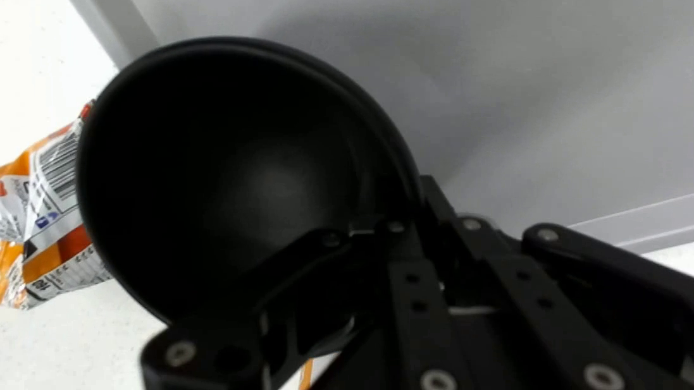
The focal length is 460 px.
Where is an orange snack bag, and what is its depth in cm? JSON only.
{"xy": [54, 207], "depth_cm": 24.8}
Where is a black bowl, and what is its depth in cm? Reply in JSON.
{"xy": [217, 156], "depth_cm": 20.1}
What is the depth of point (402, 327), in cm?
8.1
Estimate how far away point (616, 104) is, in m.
0.232
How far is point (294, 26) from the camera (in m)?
0.228
